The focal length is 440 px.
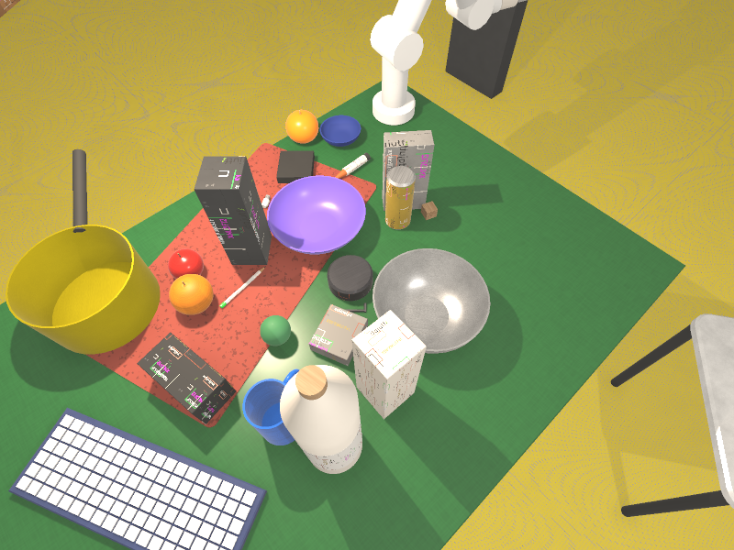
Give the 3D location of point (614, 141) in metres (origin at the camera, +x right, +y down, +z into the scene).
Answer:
(1.136, -0.613, 2.040)

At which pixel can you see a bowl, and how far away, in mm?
[316, 214], 928 mm

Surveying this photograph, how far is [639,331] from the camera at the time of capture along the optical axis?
1547 mm

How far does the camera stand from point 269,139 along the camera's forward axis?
6.805 ft

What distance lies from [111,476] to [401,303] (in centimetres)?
53.0

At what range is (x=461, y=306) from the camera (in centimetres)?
80.3

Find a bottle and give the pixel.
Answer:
(324, 417)

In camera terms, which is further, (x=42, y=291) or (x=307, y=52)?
(x=307, y=52)

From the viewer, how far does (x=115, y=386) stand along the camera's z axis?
74.8 cm

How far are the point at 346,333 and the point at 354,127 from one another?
537 mm

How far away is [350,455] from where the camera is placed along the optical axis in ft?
1.973

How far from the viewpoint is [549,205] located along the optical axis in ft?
3.089

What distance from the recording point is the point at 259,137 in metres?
2.085

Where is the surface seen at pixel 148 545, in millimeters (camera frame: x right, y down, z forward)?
(-303, 375, 615)

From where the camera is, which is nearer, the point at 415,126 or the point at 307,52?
the point at 415,126

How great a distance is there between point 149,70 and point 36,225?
3.471 feet

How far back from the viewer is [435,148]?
40.75 inches

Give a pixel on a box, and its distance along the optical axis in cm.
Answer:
(387, 363), 55.3 cm

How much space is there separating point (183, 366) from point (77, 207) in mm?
364

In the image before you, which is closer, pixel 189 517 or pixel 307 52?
pixel 189 517
